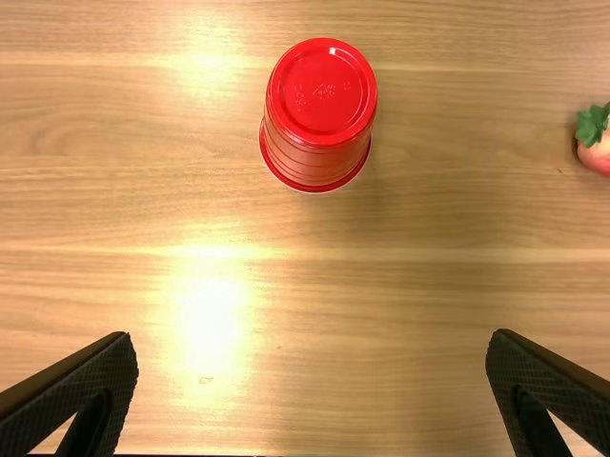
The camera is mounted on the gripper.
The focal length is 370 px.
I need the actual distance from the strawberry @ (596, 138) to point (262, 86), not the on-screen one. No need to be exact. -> Around 28 cm.
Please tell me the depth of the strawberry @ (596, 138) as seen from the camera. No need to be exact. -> The depth is 30 cm.
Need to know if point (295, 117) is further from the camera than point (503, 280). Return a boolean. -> False
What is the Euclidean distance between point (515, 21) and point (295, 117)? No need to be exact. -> I get 25 cm.
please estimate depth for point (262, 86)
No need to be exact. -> Maybe 32 cm.
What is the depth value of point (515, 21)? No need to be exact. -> It's about 33 cm away.
